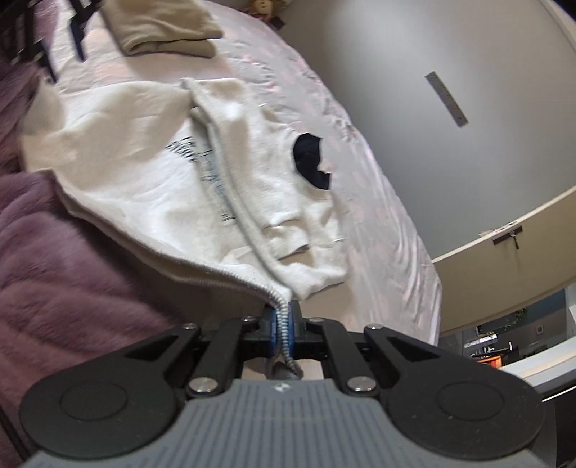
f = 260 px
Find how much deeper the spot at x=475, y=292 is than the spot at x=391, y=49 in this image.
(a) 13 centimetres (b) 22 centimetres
(b) 22 centimetres
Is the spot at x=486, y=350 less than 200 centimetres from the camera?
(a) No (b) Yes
(a) No
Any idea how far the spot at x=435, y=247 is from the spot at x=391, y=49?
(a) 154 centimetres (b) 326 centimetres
(a) 154 centimetres
